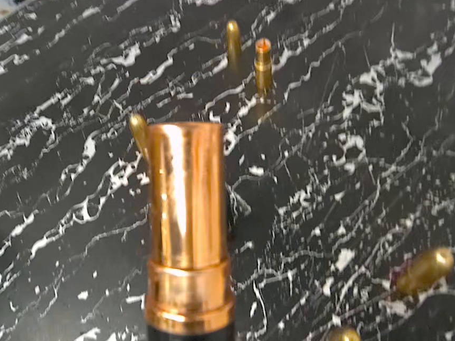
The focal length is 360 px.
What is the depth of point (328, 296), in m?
0.300
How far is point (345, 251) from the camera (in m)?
0.315
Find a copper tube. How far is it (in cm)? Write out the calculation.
Pixel: (191, 300)
Edges: (152, 228), (225, 228)
Span in pixels = 225 - 152 = 73 px
True span ≈ 1.4 cm
Depth = focal length * true span / span in pixels = 360 * 1.4 / 73 = 6.9 cm
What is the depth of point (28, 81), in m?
0.495
